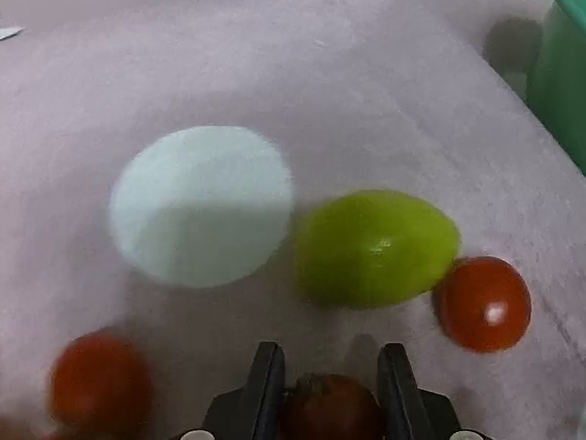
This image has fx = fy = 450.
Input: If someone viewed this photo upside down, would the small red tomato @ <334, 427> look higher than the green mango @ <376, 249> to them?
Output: Yes.
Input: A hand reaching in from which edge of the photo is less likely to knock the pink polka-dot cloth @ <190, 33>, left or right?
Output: Right.
